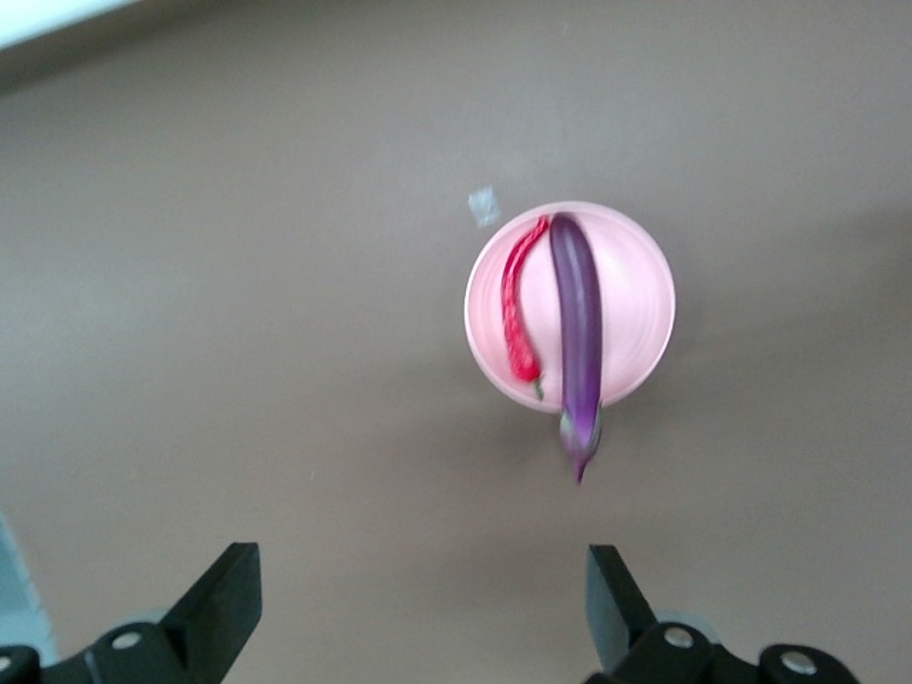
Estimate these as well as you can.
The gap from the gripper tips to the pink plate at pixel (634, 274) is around 42.4 centimetres.
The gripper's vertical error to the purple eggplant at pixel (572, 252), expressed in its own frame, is 11.8 centimetres up.
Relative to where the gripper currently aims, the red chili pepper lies 7.1 centimetres right and 1.8 centimetres up.
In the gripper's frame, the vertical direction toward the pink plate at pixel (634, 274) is up.
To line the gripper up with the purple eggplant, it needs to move 11.0 centimetres right.
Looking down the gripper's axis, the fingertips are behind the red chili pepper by 37.5 centimetres.
